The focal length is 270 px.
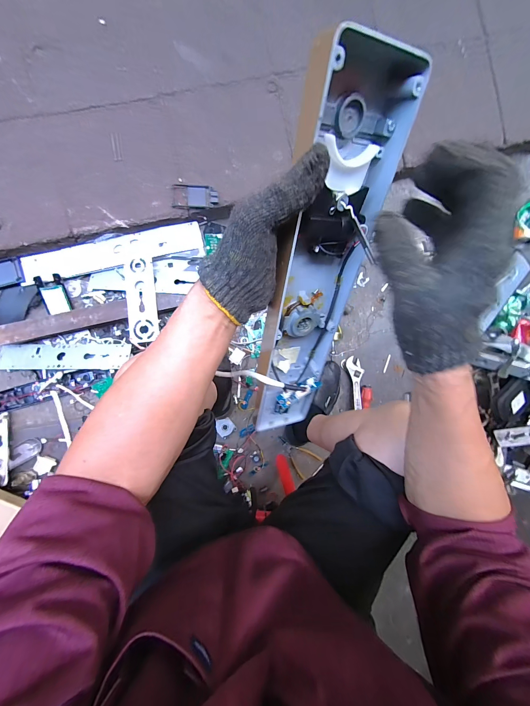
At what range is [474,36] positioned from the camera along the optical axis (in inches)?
31.83

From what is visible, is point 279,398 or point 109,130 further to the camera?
point 109,130

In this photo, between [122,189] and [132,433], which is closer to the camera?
[132,433]

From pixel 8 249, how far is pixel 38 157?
0.26 metres

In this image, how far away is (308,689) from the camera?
186 millimetres

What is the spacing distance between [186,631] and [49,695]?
0.229ft

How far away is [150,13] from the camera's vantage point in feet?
2.51

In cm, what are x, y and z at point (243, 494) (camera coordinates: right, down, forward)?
(-6.0, 39.2, 75.7)

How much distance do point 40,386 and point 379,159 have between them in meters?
0.91

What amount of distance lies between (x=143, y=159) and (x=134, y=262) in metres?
0.27

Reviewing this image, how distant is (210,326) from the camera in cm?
24.2

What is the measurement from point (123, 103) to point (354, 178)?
88.7 cm

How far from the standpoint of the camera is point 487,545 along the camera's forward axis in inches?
9.94

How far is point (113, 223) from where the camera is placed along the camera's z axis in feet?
2.41

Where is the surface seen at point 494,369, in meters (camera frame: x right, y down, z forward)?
(0.677, 0.048, 0.806)

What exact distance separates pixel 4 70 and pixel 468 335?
126.7 centimetres

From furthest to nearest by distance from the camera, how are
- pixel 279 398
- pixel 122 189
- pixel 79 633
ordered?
pixel 122 189
pixel 279 398
pixel 79 633

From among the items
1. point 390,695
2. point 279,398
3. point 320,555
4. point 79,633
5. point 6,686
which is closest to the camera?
point 6,686

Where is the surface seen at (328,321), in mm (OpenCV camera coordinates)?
(73, -35, 311)

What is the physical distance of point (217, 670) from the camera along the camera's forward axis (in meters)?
0.17

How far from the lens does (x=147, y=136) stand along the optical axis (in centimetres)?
73.6

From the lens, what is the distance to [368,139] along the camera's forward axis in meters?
0.22
